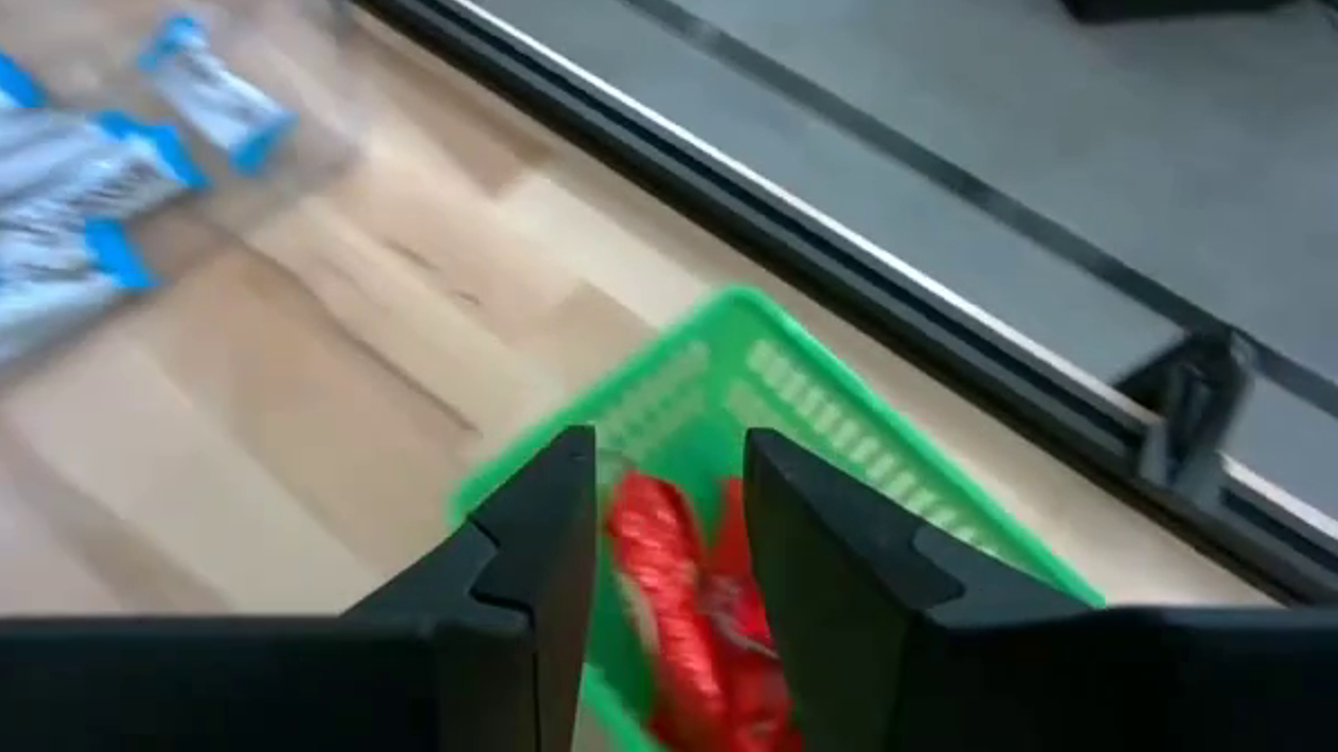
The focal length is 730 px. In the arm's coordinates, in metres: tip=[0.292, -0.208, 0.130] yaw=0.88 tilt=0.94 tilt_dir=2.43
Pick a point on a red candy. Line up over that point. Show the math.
Red candy: pixel (676, 596)
Where the gripper would land: (650, 614)
Gap right in the picture ~ 0.007 m
Gap up in the picture ~ 0.004 m
Picture right, in the arm's axes = (cos(yaw), sin(yaw)) = (cos(0.88), sin(0.88)) = (0.637, 0.771)
Picture up, in the arm's axes = (-sin(yaw), cos(yaw)) = (-0.771, 0.637)
Move = gap right * picture right + gap up * picture up = 0.007 * (0.637, 0.771) + 0.004 * (-0.771, 0.637) = (0.001, 0.008) m
New position = tip + move = (0.292, -0.208) + (0.001, 0.008) = (0.293, -0.200) m
Distance to move = sqrt(0.001**2 + 0.008**2) = 0.008 m
Lined up to begin with (within 0.02 m)? 0.008 < 0.02, so yes
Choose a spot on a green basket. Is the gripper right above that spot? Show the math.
Green basket: pixel (846, 430)
Where the gripper would land: (650, 614)
Gap right in the picture ~ 0.060 m
Gap up in the picture ~ 0.052 m
Picture right, in the arm's axes = (cos(yaw), sin(yaw)) = (cos(0.88), sin(0.88)) = (0.637, 0.771)
Picture up, in the arm's axes = (-sin(yaw), cos(yaw)) = (-0.771, 0.637)
Move = gap right * picture right + gap up * picture up = 0.060 * (0.637, 0.771) + 0.052 * (-0.771, 0.637) = (-0.002, 0.079) m
New position = tip + move = (0.292, -0.208) + (-0.002, 0.079) = (0.290, -0.129) m
Distance to move = sqrt((-0.002)**2 + 0.079**2) = 0.079 m
Lined up (within 0.02 m)? 0.079 >= 0.02, so no
